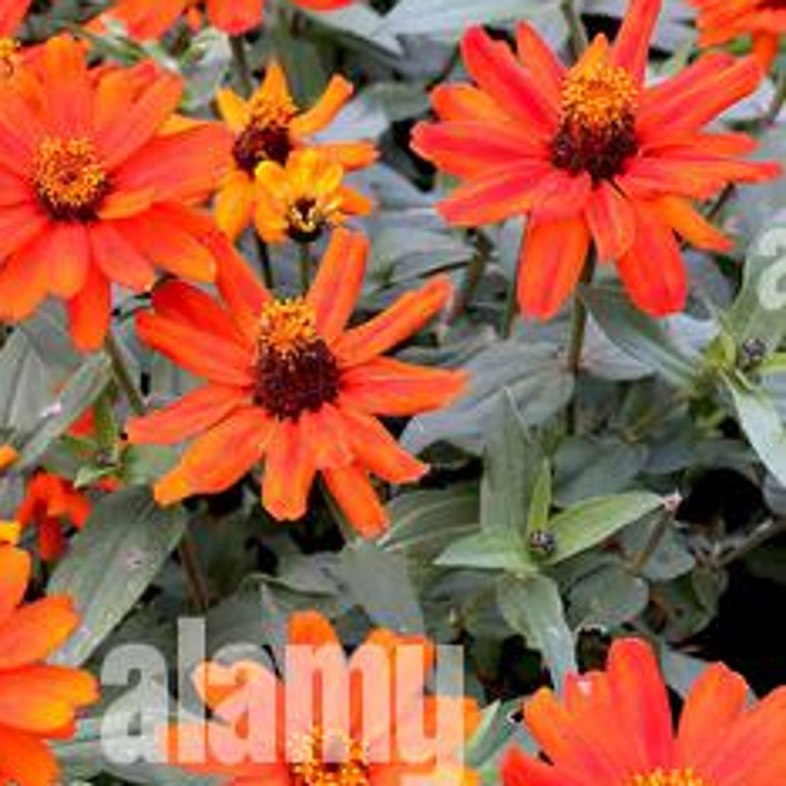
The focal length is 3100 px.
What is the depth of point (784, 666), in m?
0.701
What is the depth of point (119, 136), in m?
0.563
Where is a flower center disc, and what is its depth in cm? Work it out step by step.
Pixel: (596, 122)
Edge pixels: (592, 179), (602, 62)
Size in the image = √((602 − 592)² + (179 − 62)²) = 117 px
Actual size ≈ 2.1 cm
Depth = focal length × actual size / size in the image = 3100 × 2.1 / 117 = 55.6 cm
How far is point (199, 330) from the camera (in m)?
0.561
